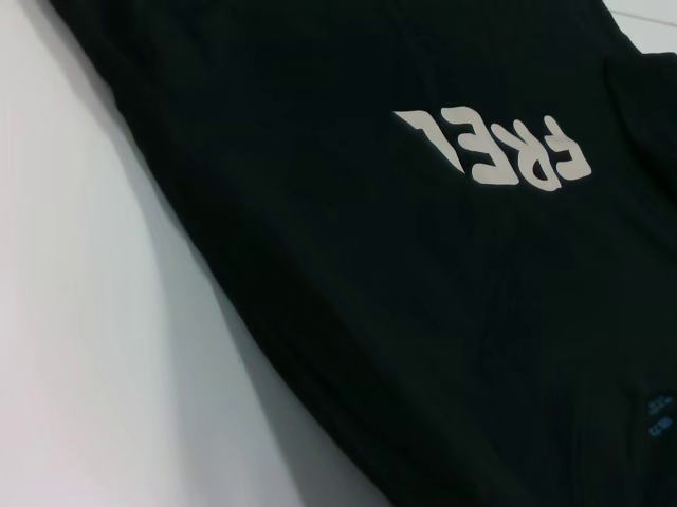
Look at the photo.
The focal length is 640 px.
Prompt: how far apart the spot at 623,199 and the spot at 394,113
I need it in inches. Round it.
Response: 7 in.

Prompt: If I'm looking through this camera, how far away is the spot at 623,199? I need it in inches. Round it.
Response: 16 in.

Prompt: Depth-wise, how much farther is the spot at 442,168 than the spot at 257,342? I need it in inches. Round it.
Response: 4 in.

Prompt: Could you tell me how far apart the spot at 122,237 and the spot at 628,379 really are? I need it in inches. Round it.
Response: 9 in.

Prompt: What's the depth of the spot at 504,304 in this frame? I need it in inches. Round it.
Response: 11 in.

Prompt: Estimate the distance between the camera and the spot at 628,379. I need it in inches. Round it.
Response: 12 in.

